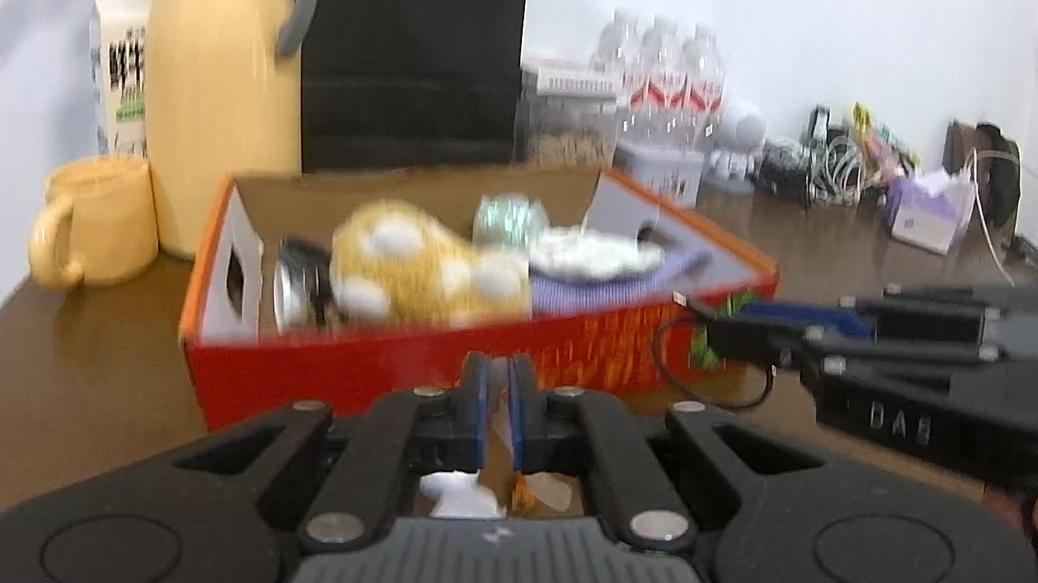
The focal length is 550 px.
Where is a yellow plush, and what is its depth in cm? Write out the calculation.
Location: (397, 268)
Edge pixels: (331, 259), (526, 267)
Size in pixels = sqrt((526 - 331)^2 + (267 - 259)^2) = 195 px
True size ≈ 9.5 cm
Distance = focal length * true size / size in pixels = 550 * 9.5 / 195 = 26.8 cm
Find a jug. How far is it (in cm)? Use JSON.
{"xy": [225, 34], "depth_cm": 35.7}
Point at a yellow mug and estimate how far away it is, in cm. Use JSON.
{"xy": [93, 231], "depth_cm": 33.5}
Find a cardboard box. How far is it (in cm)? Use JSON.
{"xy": [249, 368], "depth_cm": 20.6}
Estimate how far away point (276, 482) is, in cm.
6.9
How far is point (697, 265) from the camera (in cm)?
36.3
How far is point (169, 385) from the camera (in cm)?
26.6
